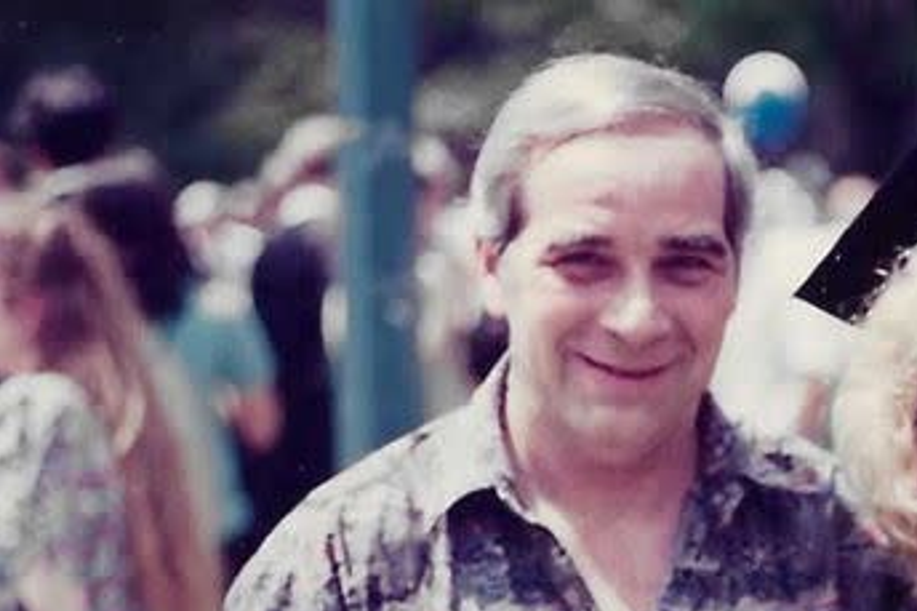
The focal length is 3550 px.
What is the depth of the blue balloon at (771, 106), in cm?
943.8
